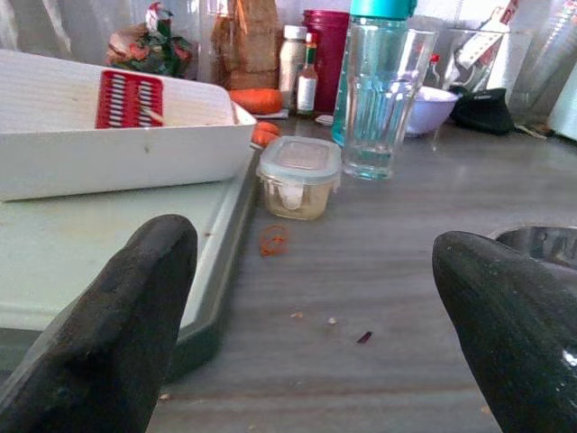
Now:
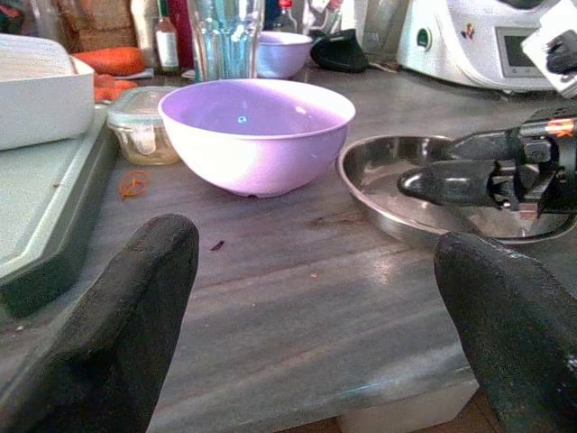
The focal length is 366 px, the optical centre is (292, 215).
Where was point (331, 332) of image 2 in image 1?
out of view
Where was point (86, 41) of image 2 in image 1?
[235, 80]
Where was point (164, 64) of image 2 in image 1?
[300, 107]
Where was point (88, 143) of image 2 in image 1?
[236, 188]
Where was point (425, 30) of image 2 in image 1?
out of view
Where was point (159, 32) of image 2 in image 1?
[301, 78]
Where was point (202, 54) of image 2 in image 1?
[352, 109]
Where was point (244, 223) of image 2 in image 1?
[393, 312]
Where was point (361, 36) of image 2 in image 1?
[509, 96]
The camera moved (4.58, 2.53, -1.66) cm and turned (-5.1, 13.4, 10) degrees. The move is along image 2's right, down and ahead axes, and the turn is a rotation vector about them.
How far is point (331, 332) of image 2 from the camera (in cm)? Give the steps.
Match in image 1: out of view, so can't triangulate
Depth ≈ 16.9 cm
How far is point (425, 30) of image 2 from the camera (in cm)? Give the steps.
Match in image 1: out of view, so can't triangulate
Depth ≈ 60.5 cm
